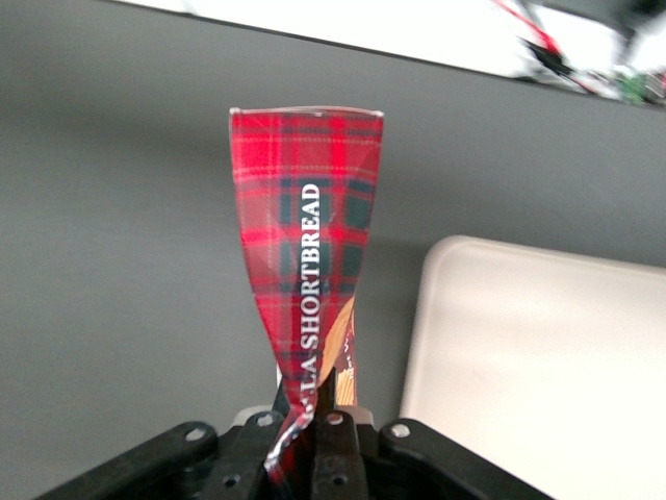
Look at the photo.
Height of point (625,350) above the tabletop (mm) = 0
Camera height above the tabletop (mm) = 378
